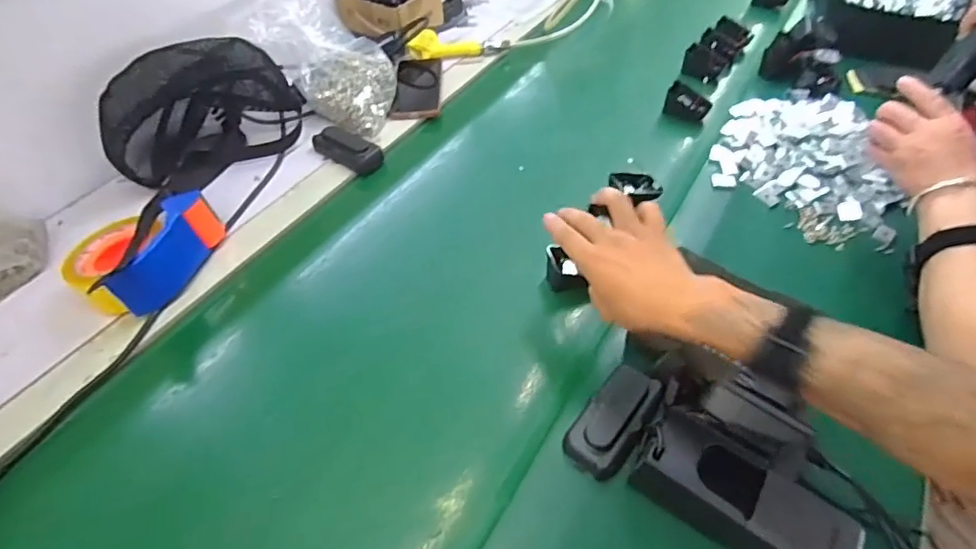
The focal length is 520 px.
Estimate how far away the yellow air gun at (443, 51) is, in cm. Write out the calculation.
Edge pixels: (405, 44), (509, 44)
Real span ≈ 18.2 cm
Span in pixels = 509 − 405 = 104 px
Depth = focal length × real span ÷ span in pixels = 520 × 18.2 ÷ 104 = 91.0 cm
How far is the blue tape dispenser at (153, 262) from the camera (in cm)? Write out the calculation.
Edge pixels: (203, 195), (107, 314)
Real span ≈ 17.1 cm
Span in pixels = √((203 − 107)² + (314 − 195)²) = 153 px
Depth = focal length × real span ÷ span in pixels = 520 × 17.1 ÷ 153 = 58.1 cm
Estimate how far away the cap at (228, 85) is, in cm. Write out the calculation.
Edge pixels: (107, 159), (280, 66)
Real span ≈ 27.6 cm
Span in pixels = √((280 − 107)² + (159 − 66)²) = 196 px
Depth = focal length × real span ÷ span in pixels = 520 × 27.6 ÷ 196 = 73.2 cm
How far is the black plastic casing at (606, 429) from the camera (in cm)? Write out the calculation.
Edge pixels: (647, 374), (581, 470)
Real span ≈ 10.4 cm
Span in pixels = √((647 − 581)² + (470 − 374)²) = 116 px
Depth = focal length × real span ÷ span in pixels = 520 × 10.4 ÷ 116 = 46.6 cm
